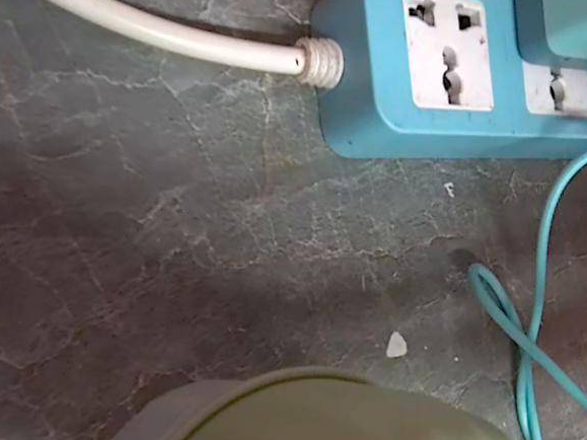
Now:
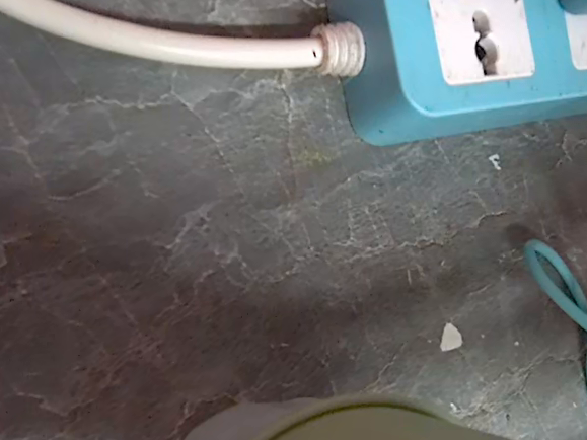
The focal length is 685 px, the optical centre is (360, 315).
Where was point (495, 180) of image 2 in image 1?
[448, 206]
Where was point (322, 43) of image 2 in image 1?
[305, 53]
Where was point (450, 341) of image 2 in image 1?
[396, 348]
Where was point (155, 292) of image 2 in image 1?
[123, 262]
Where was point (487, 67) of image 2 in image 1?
[451, 97]
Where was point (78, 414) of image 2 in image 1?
[34, 369]
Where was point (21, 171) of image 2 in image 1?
[6, 128]
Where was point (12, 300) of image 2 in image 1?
out of view
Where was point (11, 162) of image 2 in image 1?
out of view
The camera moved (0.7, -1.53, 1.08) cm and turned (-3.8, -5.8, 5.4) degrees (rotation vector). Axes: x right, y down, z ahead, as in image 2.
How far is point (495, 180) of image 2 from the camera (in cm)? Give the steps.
Same point in image 1: (448, 206)
Lens distortion: small, but non-square pixels can throw off triangulation
Estimated depth ≈ 23.5 cm
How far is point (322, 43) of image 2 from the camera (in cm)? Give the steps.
Same point in image 1: (305, 53)
Lens distortion: small, but non-square pixels can throw off triangulation
Estimated depth ≈ 19.1 cm
